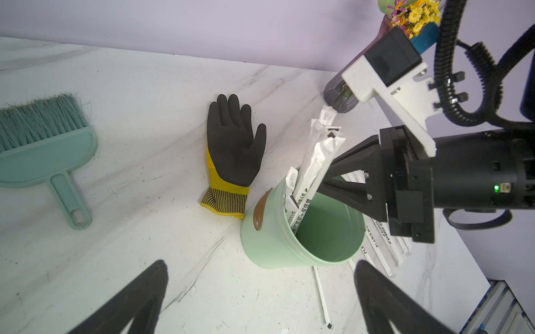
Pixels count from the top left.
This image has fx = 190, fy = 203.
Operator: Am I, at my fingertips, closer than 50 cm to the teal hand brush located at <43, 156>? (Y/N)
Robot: Y
